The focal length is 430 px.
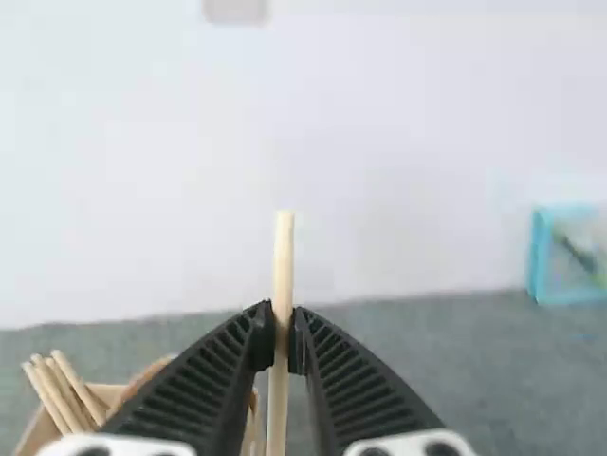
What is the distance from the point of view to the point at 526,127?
0.428 meters

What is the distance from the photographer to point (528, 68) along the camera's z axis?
1.295ft

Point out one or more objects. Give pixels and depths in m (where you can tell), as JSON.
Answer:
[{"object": "single pale wooden chopstick", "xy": [283, 242]}, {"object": "pale wall", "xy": [427, 114], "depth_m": 0.421}]

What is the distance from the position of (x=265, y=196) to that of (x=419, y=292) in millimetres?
238

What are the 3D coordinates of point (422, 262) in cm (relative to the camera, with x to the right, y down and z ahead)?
(14.8, 4.8, 52.0)

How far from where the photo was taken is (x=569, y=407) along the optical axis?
0.399 meters

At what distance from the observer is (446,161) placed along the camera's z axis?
44.8cm

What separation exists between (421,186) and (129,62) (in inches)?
12.34

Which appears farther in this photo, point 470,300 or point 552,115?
point 470,300

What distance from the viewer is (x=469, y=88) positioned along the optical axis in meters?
0.406

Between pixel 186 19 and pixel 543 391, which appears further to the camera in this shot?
pixel 543 391

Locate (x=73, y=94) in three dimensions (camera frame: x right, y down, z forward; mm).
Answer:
(-215, -122, 411)

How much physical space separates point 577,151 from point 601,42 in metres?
0.106

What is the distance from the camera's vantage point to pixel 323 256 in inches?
20.25

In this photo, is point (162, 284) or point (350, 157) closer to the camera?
point (350, 157)

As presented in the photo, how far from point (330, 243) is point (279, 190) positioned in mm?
90

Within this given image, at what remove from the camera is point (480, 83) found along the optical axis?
40.3 centimetres

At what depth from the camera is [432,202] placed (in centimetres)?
47.5
